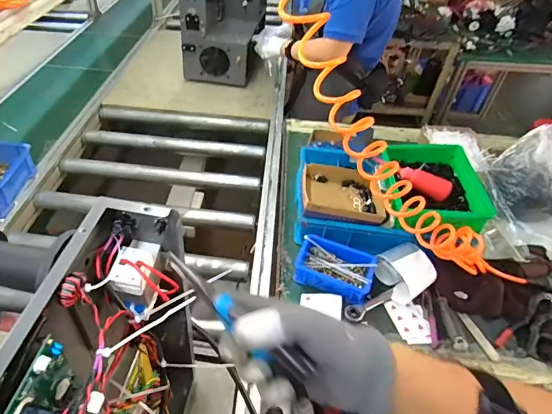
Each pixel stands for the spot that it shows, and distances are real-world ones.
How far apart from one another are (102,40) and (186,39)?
65.9 centimetres

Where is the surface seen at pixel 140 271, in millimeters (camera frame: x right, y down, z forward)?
(-141, 67, 395)

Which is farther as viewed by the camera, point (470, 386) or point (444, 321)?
point (444, 321)

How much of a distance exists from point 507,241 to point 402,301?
31.1 cm

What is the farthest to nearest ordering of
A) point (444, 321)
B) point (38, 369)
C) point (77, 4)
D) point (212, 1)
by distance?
point (77, 4) → point (212, 1) → point (444, 321) → point (38, 369)

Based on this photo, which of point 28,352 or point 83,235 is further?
point 83,235

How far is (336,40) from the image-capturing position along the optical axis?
4.026ft

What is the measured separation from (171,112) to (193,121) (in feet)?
0.27

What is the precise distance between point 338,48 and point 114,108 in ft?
2.52

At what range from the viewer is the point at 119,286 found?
0.39 meters

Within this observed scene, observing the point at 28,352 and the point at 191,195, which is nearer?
the point at 28,352

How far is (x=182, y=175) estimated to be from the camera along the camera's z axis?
1.14 metres

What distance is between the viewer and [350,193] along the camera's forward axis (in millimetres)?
951

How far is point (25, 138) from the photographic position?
1092 millimetres

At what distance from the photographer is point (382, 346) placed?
298 millimetres

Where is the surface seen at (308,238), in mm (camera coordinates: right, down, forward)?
(64, 66, 860)

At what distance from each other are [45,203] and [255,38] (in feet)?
3.05

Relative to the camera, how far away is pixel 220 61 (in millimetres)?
1415

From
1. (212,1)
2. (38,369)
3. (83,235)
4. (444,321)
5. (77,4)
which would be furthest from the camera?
(77,4)

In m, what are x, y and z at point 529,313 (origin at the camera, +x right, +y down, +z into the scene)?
(0.468, 0.197, 0.820)

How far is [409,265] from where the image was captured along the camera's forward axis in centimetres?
82.6

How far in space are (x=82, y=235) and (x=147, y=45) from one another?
1.68 m

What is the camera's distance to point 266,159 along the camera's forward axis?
1.20 metres
